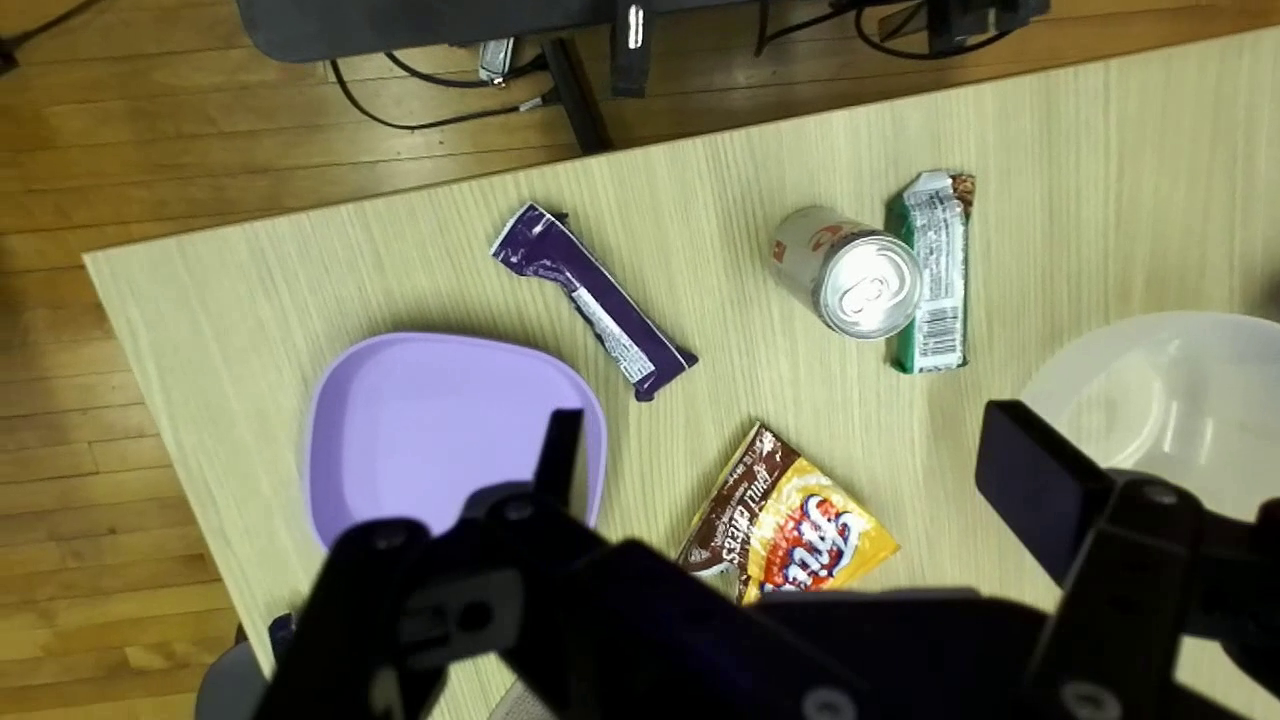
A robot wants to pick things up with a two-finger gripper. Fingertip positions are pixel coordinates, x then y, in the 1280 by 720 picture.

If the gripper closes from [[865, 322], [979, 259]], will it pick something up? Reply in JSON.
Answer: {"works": false, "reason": "finger_hits_object"}

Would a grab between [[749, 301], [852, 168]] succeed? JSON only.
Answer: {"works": false, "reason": "slips"}

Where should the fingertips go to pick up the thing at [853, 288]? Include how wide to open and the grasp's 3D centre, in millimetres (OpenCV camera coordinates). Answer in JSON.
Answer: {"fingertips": [[809, 333], [890, 213]], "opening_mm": 76, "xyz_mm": [110, -42, 396]}

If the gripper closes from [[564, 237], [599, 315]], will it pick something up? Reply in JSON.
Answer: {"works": false, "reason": "too_narrow"}

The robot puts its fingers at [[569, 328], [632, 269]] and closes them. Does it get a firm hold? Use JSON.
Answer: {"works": true}

